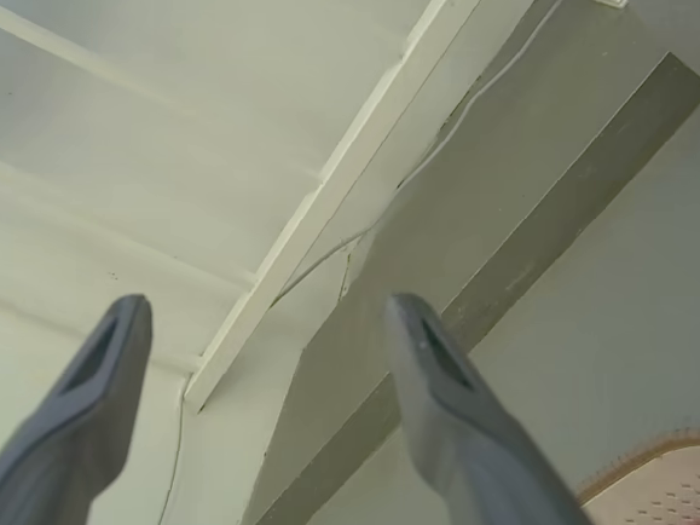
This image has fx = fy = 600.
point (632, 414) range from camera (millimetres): 589
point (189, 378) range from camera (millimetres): 966
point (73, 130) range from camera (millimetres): 913
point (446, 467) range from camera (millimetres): 83
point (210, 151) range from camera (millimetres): 976
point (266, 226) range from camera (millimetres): 1067
